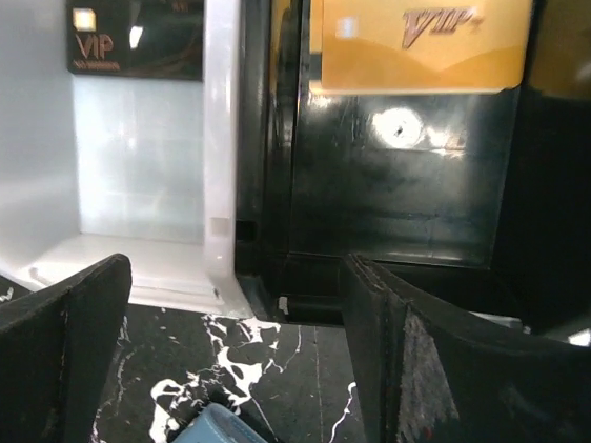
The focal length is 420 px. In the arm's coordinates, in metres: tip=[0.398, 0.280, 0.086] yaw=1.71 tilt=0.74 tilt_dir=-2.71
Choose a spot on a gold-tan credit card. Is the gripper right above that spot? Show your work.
Gold-tan credit card: at (418, 25)
Going straight down, the gripper lands at: (233, 260)
Gap right in the image: about 0.066 m
Gap up in the image: about 0.093 m
Image right, in the arm's axes = (cos(yaw), sin(yaw)) = (cos(1.71), sin(1.71)) = (-0.139, 0.990)
Image up, in the arm's axes = (-sin(yaw), cos(yaw)) = (-0.990, -0.139)
Move = gap right * image right + gap up * image up = 0.066 * (-0.139, 0.990) + 0.093 * (-0.990, -0.139) = (-0.101, 0.052) m
Target = tip + move = (0.398, 0.280) + (-0.101, 0.052) = (0.297, 0.332) m
Distance to move = sqrt((-0.101)^2 + 0.052^2) = 0.114 m
Lined up (within 0.02 m)? 0.114 >= 0.02, so no
